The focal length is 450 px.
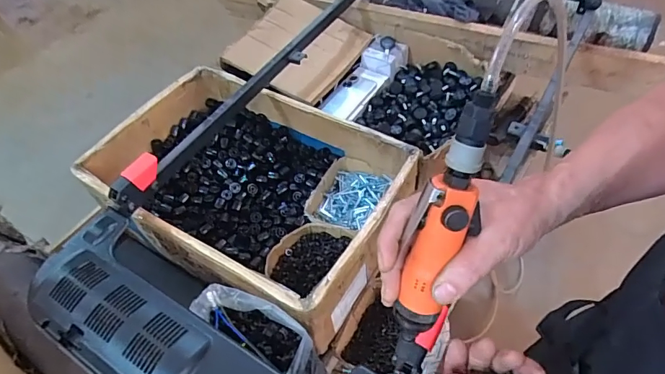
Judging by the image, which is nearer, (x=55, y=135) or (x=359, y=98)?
(x=359, y=98)

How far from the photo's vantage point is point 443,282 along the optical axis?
1.138 ft

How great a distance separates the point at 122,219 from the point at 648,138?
640mm

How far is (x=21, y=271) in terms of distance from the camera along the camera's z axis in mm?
662

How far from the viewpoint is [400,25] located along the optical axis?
104.6 cm

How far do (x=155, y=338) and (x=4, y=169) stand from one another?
1.981m

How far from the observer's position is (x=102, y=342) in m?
0.527

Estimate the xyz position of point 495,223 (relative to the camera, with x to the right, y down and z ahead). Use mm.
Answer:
(129, 29, 355)

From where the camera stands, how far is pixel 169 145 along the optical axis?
3.103 feet

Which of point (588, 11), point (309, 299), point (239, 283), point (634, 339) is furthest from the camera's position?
point (588, 11)

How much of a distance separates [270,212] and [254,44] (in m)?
0.461

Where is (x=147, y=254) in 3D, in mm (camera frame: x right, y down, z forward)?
(-363, 132, 880)

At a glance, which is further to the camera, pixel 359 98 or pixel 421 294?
pixel 359 98

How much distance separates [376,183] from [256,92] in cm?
32.1

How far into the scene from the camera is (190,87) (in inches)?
37.75

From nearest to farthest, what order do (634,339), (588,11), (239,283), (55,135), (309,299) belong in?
1. (634,339)
2. (309,299)
3. (239,283)
4. (588,11)
5. (55,135)

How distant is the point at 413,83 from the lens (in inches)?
40.33

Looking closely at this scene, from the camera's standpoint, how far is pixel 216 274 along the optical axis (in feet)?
2.295

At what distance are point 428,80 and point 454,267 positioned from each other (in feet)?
2.420

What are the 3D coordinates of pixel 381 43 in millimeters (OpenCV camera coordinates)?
(116, -342, 1072)

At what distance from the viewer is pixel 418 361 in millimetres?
472

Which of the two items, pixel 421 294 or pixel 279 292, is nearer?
pixel 421 294

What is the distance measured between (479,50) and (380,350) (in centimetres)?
67.7
